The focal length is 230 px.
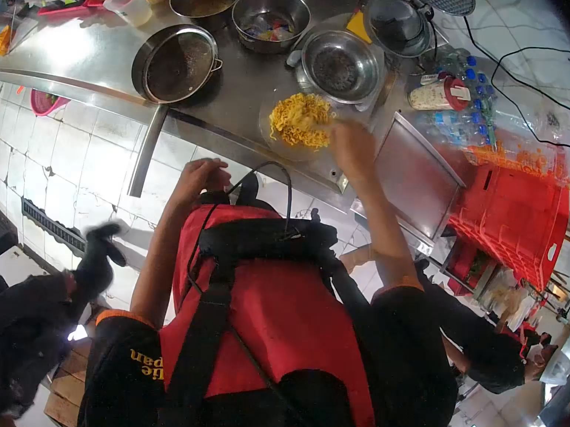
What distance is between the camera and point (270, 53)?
47.9 cm

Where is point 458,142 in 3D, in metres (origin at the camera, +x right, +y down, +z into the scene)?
(0.603, -0.248, 0.590)

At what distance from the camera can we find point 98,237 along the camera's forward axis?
125.1 centimetres

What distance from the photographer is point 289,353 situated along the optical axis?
163mm

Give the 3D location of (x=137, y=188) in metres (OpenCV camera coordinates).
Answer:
(-0.294, -0.052, 0.388)

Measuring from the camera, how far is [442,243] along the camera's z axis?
1.92 metres

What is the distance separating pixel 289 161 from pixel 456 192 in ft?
2.31

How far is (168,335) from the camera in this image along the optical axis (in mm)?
201

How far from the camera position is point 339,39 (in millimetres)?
431

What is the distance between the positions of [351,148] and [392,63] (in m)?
0.42

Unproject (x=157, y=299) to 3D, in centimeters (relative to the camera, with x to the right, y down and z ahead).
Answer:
(-21.3, 14.3, 31.9)

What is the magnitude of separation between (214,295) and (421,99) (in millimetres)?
676

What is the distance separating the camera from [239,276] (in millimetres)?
295

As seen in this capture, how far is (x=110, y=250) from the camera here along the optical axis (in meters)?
1.29

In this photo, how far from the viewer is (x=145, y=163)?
0.40 meters
